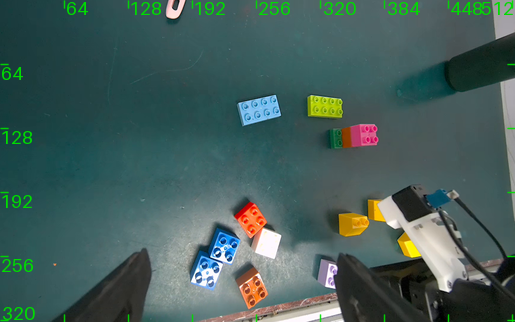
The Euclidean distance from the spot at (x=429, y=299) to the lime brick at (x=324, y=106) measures 9.8 inches.
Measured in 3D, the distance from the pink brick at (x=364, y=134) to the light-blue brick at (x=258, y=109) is 6.5 inches.
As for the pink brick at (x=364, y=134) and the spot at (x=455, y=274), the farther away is the pink brick at (x=364, y=134).
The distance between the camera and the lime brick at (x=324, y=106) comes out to 13.2 inches.
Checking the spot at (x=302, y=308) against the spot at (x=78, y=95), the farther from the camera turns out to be the spot at (x=302, y=308).
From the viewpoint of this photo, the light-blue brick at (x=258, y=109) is 11.6 inches away.
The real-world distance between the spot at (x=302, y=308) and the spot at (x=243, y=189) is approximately 7.8 inches.
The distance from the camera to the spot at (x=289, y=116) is 12.7 inches.
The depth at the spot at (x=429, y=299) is 8.3 inches.
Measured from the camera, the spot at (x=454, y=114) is 19.1 inches away.
